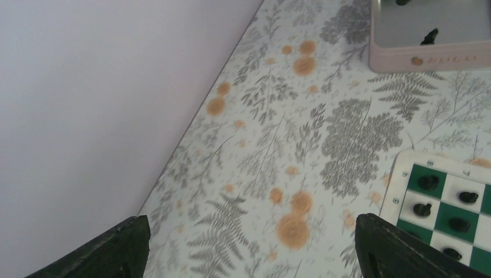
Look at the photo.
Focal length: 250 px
Ignoring sideways offset, the chessboard located at (437, 199) is ahead of the fingertips along the gripper's pointing direction by 17.6 cm.
The Euclidean distance from the gripper fingertips to the small black pawn located at (459, 224) is 31.9 cm.
